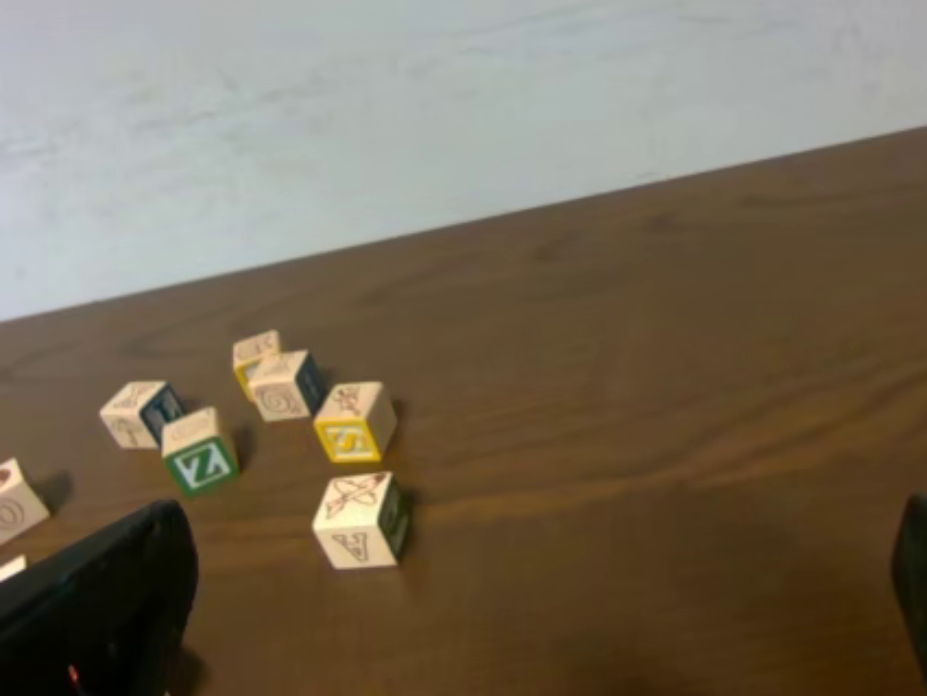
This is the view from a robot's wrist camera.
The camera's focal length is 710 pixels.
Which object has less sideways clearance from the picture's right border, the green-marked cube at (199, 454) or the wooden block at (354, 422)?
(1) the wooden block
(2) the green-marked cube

1

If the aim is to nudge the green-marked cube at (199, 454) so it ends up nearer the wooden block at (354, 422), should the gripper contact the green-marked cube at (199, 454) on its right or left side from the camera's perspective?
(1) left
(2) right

1

